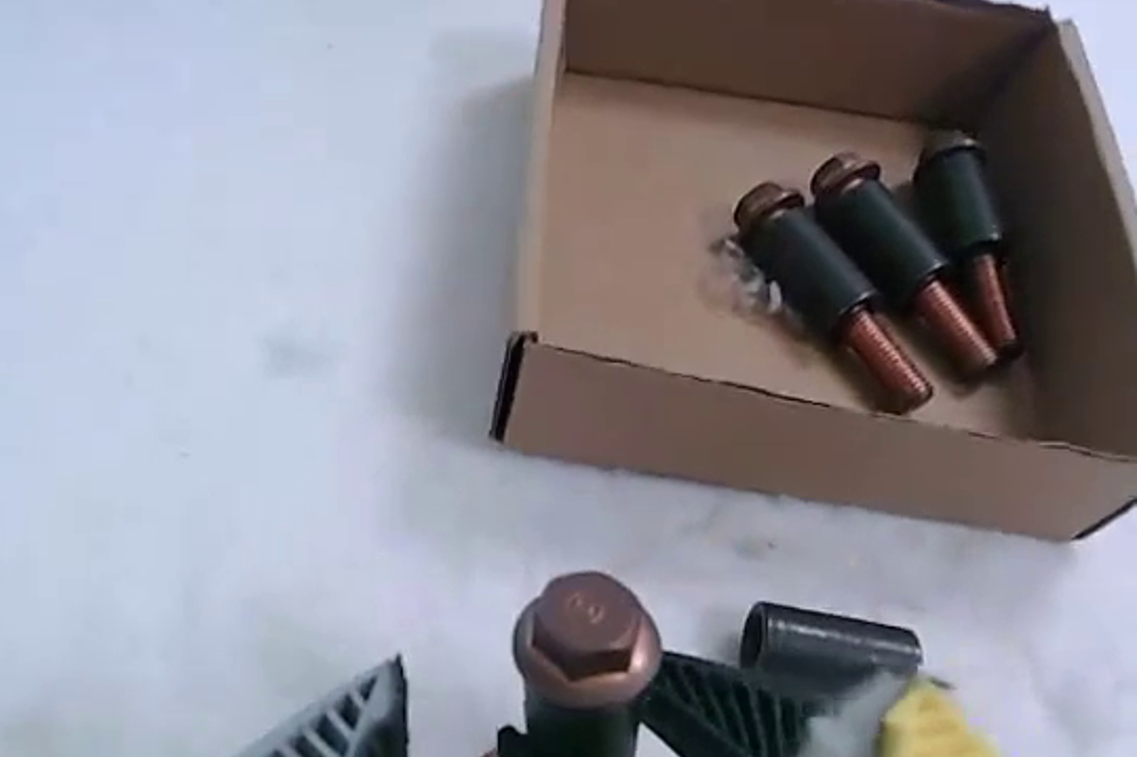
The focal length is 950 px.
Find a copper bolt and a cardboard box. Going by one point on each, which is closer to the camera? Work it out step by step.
Copper bolt: pixel (585, 639), depth ≈ 11.8 cm
Cardboard box: pixel (680, 98), depth ≈ 30.4 cm
Depths: 11.8 < 30.4
Closer: copper bolt
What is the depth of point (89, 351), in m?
0.243
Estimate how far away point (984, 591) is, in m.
0.228
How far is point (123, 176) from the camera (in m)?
0.274
